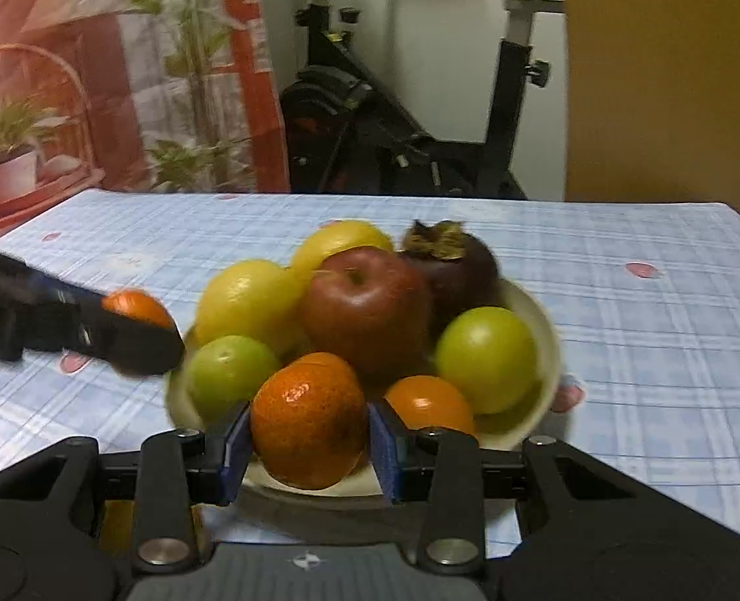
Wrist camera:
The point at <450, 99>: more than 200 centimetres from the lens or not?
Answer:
no
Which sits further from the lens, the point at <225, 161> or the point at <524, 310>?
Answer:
point at <225, 161>
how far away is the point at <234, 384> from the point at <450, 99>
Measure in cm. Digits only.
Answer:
132.5
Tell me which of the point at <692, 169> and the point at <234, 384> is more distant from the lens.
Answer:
point at <692, 169>
